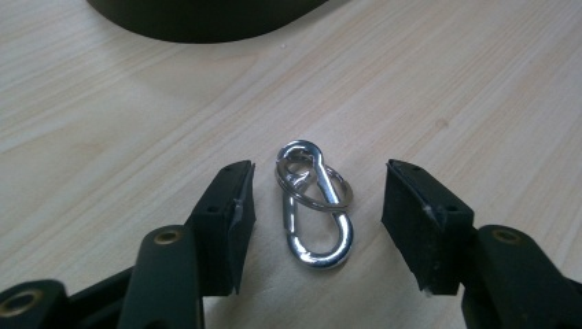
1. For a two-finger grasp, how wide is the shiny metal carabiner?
2.6cm
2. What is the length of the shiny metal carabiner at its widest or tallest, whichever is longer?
4.8cm
